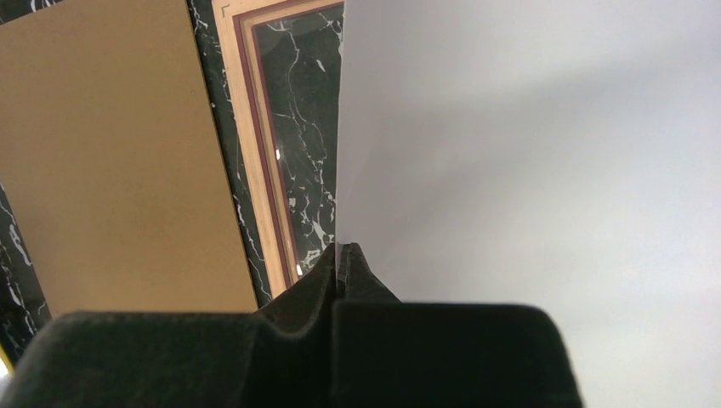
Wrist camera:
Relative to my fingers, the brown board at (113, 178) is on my left.
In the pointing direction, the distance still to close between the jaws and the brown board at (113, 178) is 16.9 cm.
